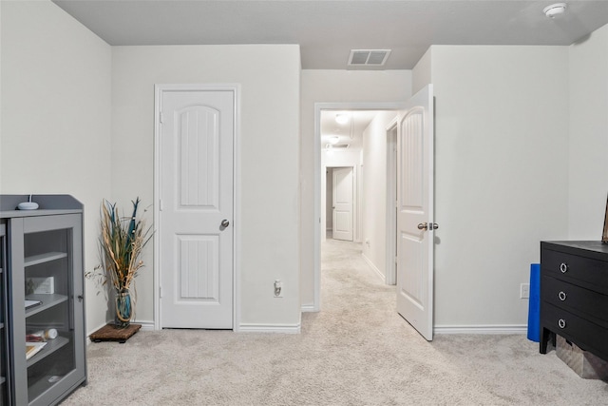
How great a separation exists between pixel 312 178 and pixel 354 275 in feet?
7.60

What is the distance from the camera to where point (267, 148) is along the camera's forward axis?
308 cm

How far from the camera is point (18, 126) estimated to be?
216cm

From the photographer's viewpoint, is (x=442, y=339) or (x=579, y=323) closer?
(x=579, y=323)

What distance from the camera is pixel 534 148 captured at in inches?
122

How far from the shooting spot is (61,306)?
6.64 ft

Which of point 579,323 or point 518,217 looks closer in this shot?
point 579,323

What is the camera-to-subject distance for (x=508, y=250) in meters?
3.10

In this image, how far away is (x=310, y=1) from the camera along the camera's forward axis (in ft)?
7.82

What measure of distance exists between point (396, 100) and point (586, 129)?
5.23 feet

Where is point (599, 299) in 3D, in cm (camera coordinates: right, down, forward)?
(174, 56, 215)

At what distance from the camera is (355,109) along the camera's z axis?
3727mm

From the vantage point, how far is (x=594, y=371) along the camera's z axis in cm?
228

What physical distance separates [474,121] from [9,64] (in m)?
3.29

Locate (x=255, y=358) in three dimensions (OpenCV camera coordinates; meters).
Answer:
(-0.34, 1.09, 2.55)

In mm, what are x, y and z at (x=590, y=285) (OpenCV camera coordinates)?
(1742, 503, 2223)

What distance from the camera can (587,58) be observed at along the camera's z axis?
2.89 meters

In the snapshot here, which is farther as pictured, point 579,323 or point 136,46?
point 136,46

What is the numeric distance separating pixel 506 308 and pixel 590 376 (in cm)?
85

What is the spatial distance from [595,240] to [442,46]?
6.45ft

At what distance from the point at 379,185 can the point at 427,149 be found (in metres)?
2.53
